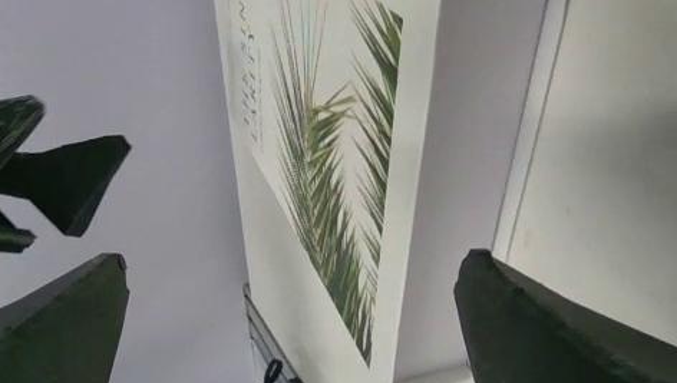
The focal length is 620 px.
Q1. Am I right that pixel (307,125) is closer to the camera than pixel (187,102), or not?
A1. yes

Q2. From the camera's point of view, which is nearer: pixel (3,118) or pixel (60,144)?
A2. pixel (3,118)

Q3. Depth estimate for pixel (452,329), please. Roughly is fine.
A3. about 24 centimetres

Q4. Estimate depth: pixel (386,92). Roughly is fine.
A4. about 20 centimetres

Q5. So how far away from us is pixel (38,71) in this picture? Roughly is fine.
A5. about 64 centimetres

